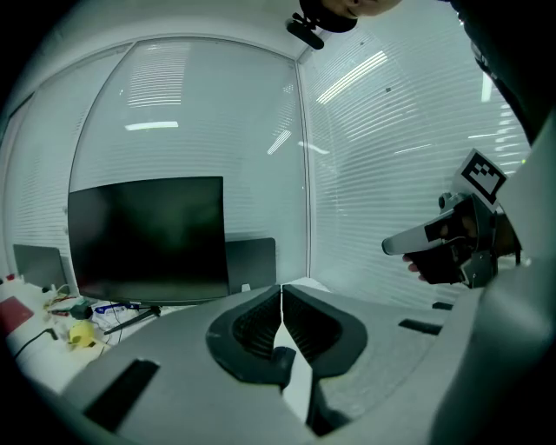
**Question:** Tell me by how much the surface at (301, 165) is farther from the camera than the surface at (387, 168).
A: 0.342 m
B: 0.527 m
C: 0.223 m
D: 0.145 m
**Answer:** A

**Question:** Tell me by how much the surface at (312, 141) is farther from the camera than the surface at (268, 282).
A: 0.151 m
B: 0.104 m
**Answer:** B

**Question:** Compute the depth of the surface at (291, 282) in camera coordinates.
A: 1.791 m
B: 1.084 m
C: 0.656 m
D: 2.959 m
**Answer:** C

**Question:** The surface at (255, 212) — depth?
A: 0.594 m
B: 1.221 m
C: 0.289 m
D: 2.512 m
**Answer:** A

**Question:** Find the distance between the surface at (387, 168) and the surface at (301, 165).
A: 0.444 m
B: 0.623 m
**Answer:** A

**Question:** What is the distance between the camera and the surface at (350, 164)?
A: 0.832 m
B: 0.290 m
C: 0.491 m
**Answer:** C

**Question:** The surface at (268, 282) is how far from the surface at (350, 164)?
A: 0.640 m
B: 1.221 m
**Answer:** A

